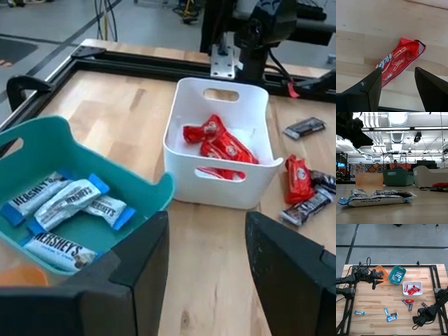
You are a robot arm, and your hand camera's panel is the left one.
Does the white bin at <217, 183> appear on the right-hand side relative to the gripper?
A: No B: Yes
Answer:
B
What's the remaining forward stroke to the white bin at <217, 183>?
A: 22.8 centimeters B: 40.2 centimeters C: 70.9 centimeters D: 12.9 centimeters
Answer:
A
